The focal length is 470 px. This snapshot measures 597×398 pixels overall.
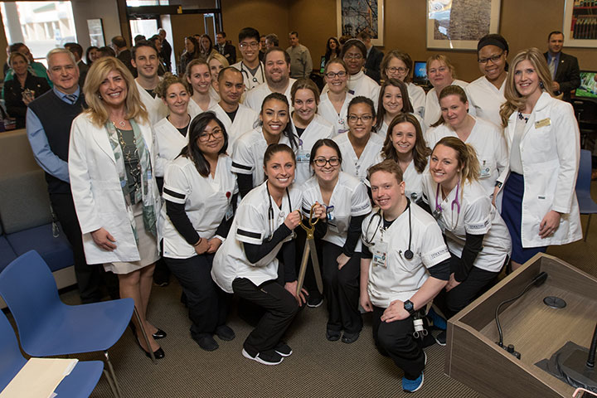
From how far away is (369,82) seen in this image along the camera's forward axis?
14.0ft

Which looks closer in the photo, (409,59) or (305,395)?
(305,395)

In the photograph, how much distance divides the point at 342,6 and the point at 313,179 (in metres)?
8.20

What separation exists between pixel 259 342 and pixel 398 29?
24.2ft

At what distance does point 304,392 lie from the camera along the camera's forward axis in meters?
2.63

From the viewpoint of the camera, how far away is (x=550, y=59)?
5895 mm

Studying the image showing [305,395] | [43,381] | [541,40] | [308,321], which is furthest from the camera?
[541,40]

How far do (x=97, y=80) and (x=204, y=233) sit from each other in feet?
3.47

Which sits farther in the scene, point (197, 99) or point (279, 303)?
point (197, 99)

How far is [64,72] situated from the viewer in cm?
288

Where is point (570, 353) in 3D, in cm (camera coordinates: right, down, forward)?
(94, 54, 164)

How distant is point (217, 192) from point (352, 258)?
0.93 m

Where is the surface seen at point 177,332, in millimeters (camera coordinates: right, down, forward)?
(-824, 908, 3211)

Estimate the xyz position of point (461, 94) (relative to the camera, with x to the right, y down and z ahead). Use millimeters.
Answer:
(1008, -644, 2930)

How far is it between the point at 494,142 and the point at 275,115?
1.38 metres

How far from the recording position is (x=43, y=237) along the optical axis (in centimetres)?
366

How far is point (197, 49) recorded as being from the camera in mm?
9820

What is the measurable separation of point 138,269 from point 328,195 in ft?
4.05

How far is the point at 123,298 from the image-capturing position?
8.73 ft

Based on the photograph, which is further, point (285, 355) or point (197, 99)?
point (197, 99)

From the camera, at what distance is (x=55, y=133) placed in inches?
114

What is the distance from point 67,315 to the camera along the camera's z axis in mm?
2586

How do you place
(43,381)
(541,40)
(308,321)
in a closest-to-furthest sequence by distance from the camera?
1. (43,381)
2. (308,321)
3. (541,40)
